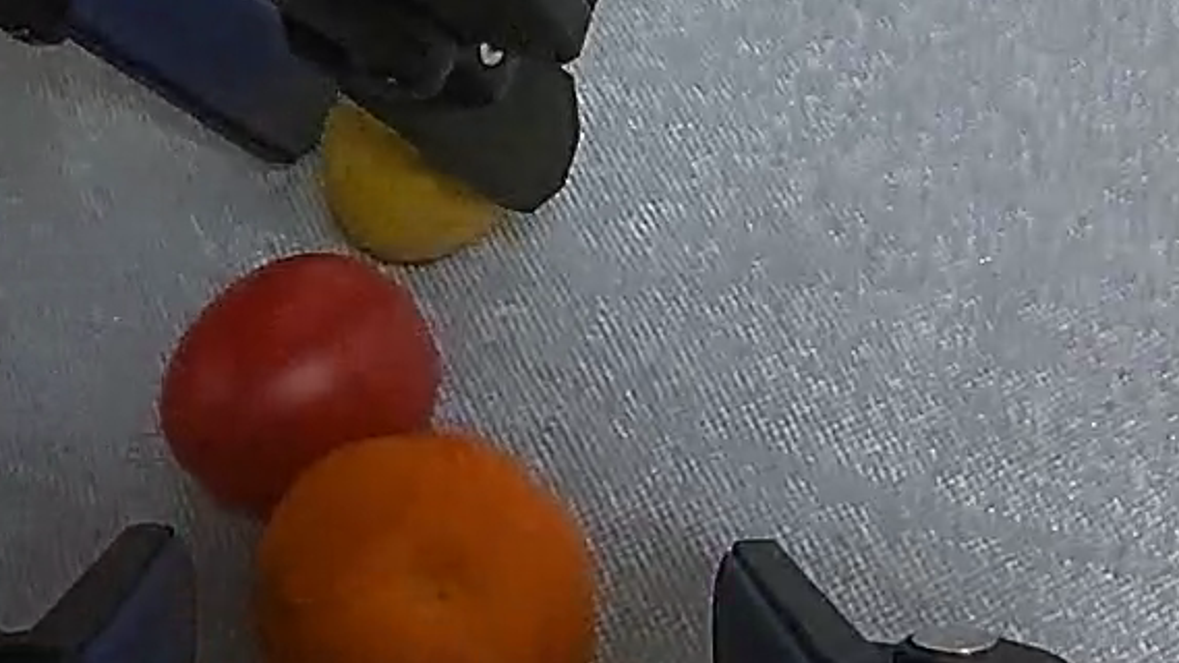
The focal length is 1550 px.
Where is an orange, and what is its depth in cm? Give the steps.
Position in the image: (429, 587)
Edge pixels: (255, 612), (593, 612)
Size in pixels = 593 - 255 = 338 px
True size: about 3.3 cm
Distance from the camera = focal length * true size / size in pixels = 1550 * 3.3 / 338 = 15.1 cm
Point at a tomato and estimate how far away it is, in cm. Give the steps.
Position in the image: (315, 353)
Edge pixels: (166, 440), (417, 308)
Size in pixels = sqrt((417 - 166)^2 + (440 - 308)^2) = 284 px
True size: about 3.4 cm
Distance from the camera = focal length * true size / size in pixels = 1550 * 3.4 / 284 = 18.6 cm
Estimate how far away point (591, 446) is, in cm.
19.3
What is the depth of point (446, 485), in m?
0.146
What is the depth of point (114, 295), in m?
0.213
